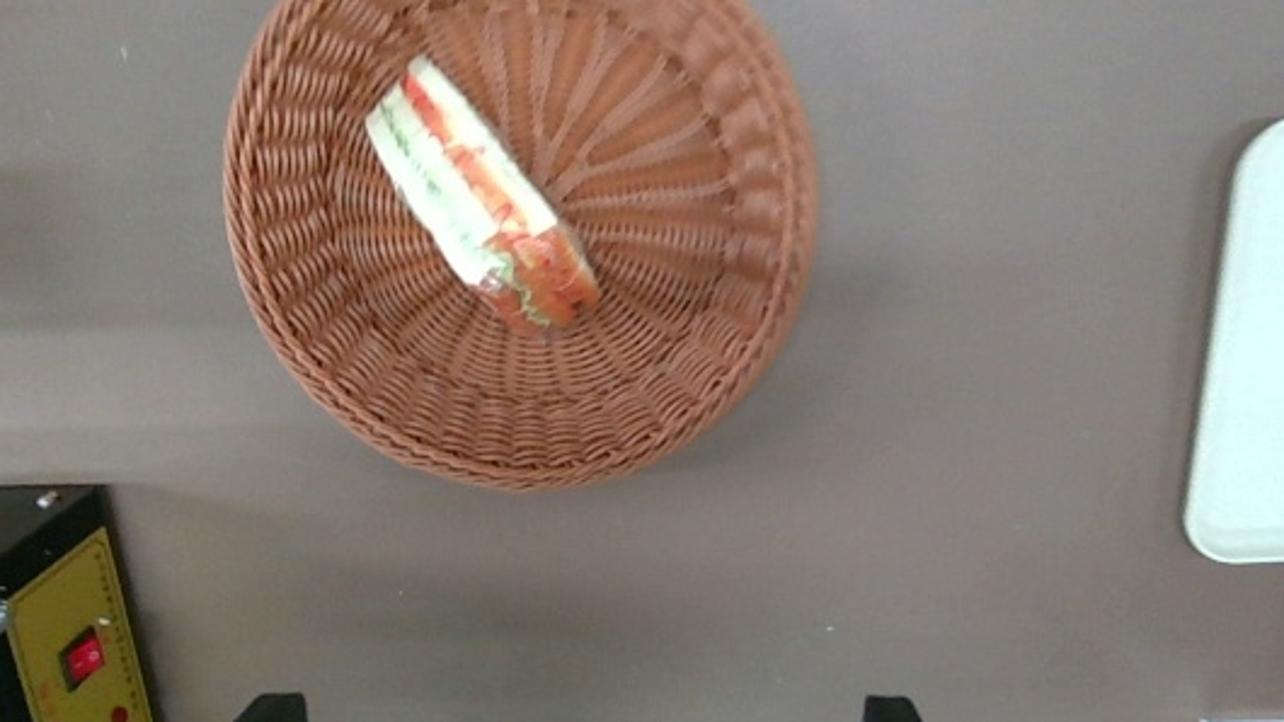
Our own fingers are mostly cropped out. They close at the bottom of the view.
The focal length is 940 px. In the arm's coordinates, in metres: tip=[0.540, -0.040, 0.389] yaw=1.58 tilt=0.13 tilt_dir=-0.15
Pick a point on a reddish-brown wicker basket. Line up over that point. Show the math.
Reddish-brown wicker basket: pixel (681, 323)
Spot straight below the gripper: (650, 306)
Error right in the picture: about 0.017 m
Error up in the picture: about -0.009 m
Picture right, in the arm's axes = (cos(yaw), sin(yaw)) = (cos(1.58), sin(1.58)) = (-0.009, 1.000)
Picture up, in the arm's axes = (-sin(yaw), cos(yaw)) = (-1.000, -0.009)
Move = error right * picture right + error up * picture up = 0.017 * (-0.009, 1.000) + (-0.009) * (-1.000, -0.009) = (0.009, 0.017) m
Goal = tip + move = (0.540, -0.040) + (0.009, 0.017) = (0.549, -0.023) m
Length of the move = sqrt(0.009^2 + 0.017^2) = 0.019 m
Lined up already (within 0.02 m)? 0.019 < 0.02, so yes
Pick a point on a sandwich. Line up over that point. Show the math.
Sandwich: pixel (480, 199)
Spot straight below the gripper: (650, 306)
Error right in the picture: about -0.071 m
Error up in the picture: about 0.067 m
Picture right, in the arm's axes = (cos(yaw), sin(yaw)) = (cos(1.58), sin(1.58)) = (-0.009, 1.000)
Picture up, in the arm's axes = (-sin(yaw), cos(yaw)) = (-1.000, -0.009)
Move = error right * picture right + error up * picture up = -0.071 * (-0.009, 1.000) + 0.067 * (-1.000, -0.009) = (-0.066, -0.072) m
Goal = tip + move = (0.540, -0.040) + (-0.066, -0.072) = (0.474, -0.112) m
Length of the move = sqrt((-0.066)^2 + (-0.072)^2) = 0.098 m
Lined up already (within 0.02 m)? 0.098 >= 0.02, so no
